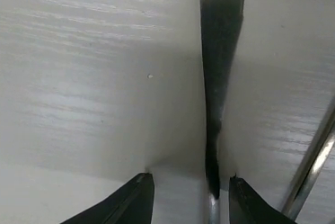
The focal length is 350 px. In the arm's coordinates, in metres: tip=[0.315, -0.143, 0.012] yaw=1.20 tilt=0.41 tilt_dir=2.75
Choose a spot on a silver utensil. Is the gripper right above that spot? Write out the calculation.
Silver utensil: at (220, 23)
Spot straight below the gripper: (187, 182)
Offset right in the image: about 0.012 m
Offset up in the image: about 0.065 m
Image right, in the arm's axes = (cos(yaw), sin(yaw)) = (cos(1.20), sin(1.20)) = (0.362, 0.932)
Image up, in the arm's axes = (-sin(yaw), cos(yaw)) = (-0.932, 0.362)
Move = offset right * image right + offset up * image up = 0.012 * (0.362, 0.932) + 0.065 * (-0.932, 0.362) = (-0.056, 0.035) m
Target = tip + move = (0.315, -0.143) + (-0.056, 0.035) = (0.259, -0.108) m
Distance to move = sqrt((-0.056)^2 + 0.035^2) = 0.066 m
Lined up (within 0.02 m)? 0.066 >= 0.02, so no
